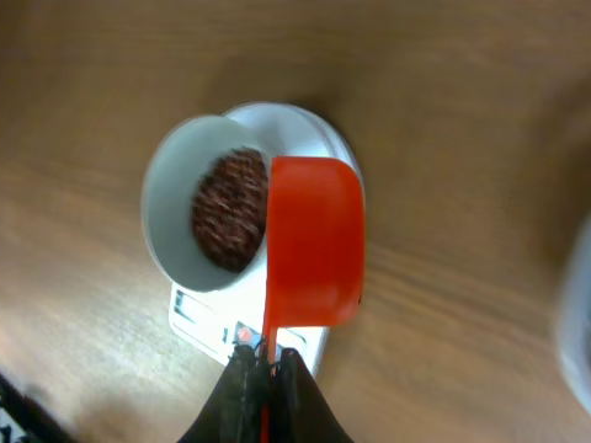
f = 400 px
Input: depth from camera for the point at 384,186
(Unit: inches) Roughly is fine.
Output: 12
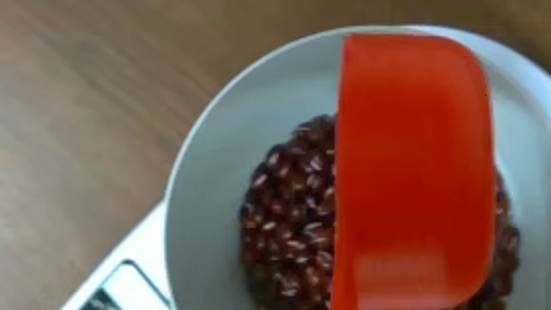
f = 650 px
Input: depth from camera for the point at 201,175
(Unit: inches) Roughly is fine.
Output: 8
